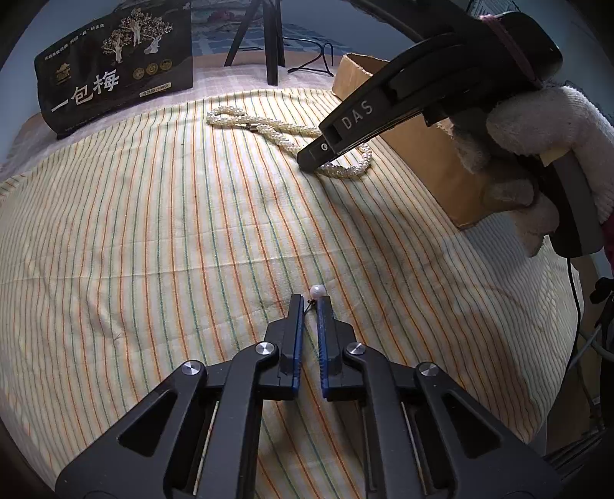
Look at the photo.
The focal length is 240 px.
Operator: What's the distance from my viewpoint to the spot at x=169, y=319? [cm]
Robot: 10.7 centimetres
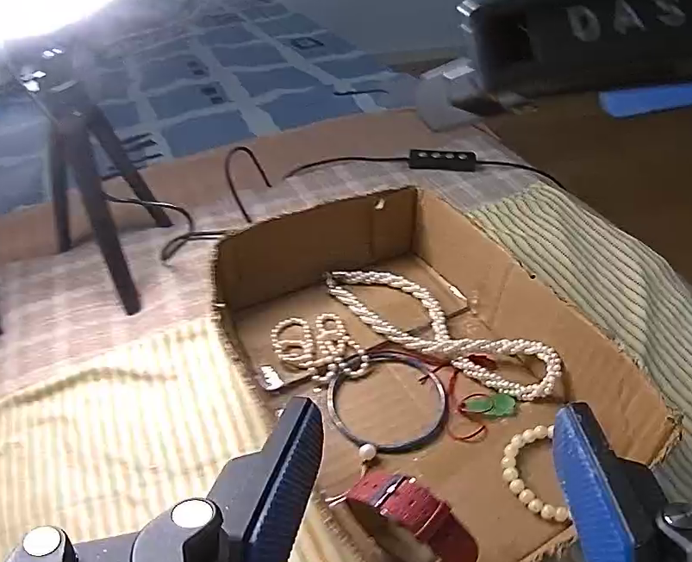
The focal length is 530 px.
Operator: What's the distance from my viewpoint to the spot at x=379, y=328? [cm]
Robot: 35.0 centimetres
